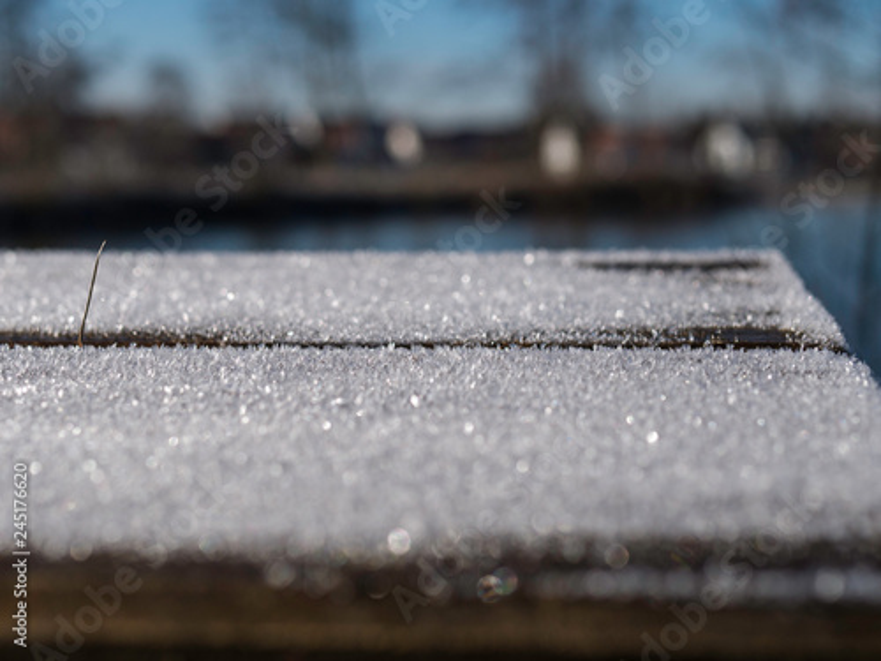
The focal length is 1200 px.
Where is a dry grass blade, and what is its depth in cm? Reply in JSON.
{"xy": [90, 295], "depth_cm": 35.9}
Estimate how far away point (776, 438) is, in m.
0.339
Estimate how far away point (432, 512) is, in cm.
33.4
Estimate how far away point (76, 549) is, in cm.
33.3
